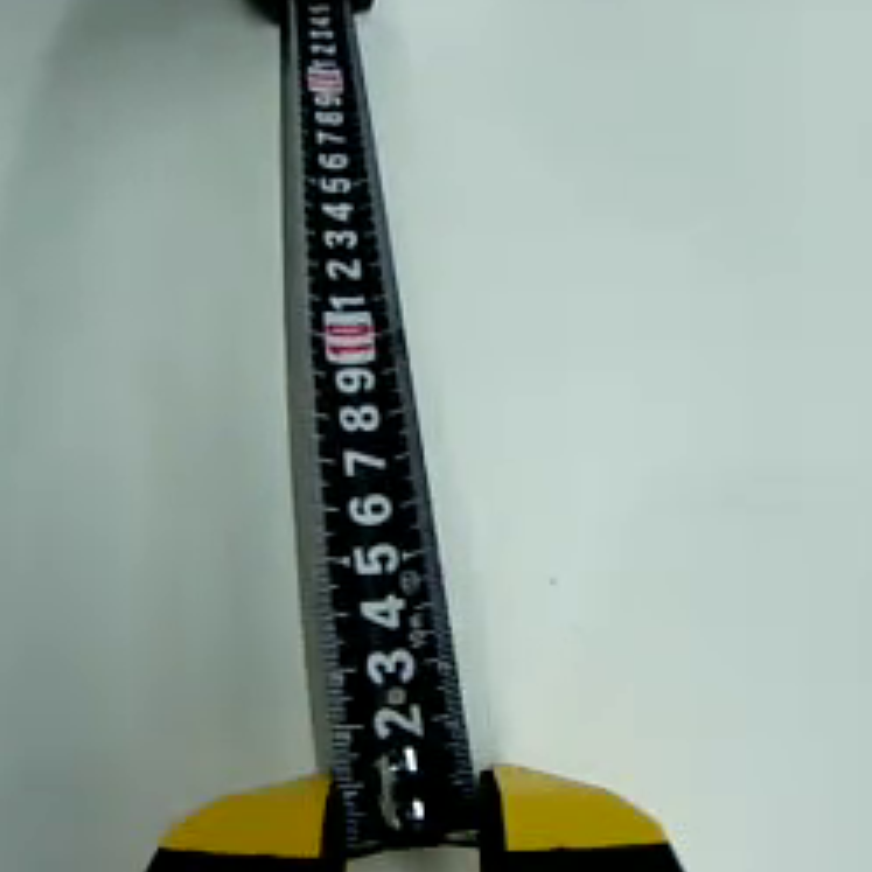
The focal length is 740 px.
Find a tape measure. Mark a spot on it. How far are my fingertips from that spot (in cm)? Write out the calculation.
Where the fingertips would meet: at (445, 766), depth ≈ 12.5 cm
Tape measure: at (383, 656), depth ≈ 12.5 cm
Forward = object depth − fingertip depth = 12.5 − 12.5 = 0.0 cm
Right of the fingertips ≈ -1.1 cm
Down from the fingertips ≈ -2.2 cm
Total distance = √(forward² + right² + down²) = √(0.0² + (-1.1)² + (-2.2)²) = 2.5 cm
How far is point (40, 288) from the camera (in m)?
0.185
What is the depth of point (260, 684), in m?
0.136
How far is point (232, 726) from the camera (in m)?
0.133
